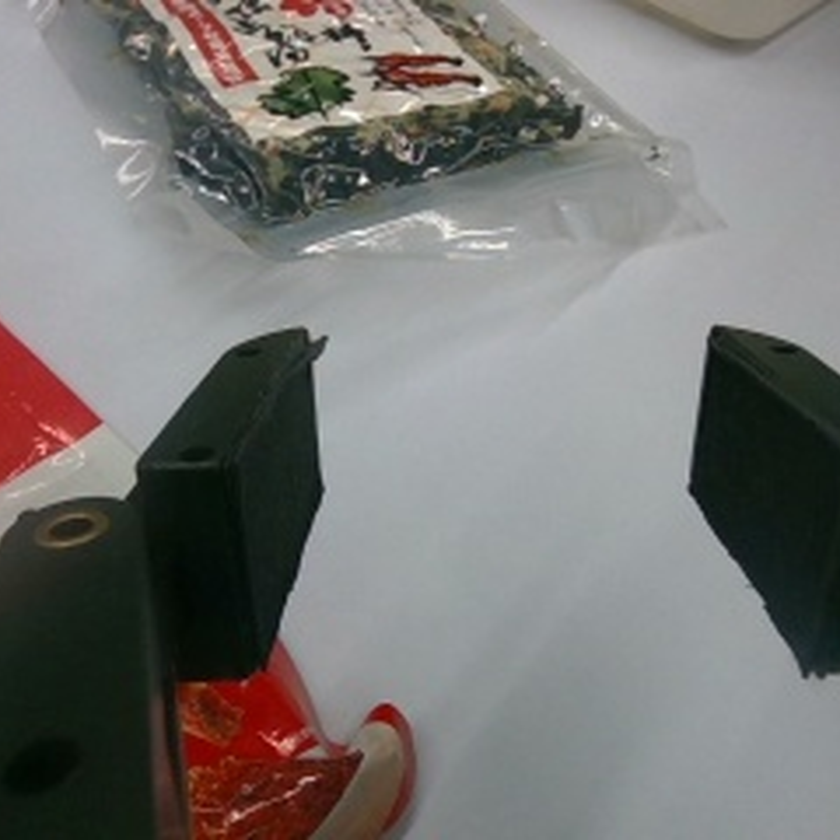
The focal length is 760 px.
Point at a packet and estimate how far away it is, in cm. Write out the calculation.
Pixel: (365, 127)
Endpoints: (99, 129), (642, 129)
Apparent size = 642 − 99 = 543 px
Actual size ≈ 18.5 cm
Depth = focal length × actual size / apparent size = 760 × 18.5 / 543 = 25.9 cm
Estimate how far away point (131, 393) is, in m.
0.195
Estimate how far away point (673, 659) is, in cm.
16.9
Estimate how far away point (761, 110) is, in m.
0.316
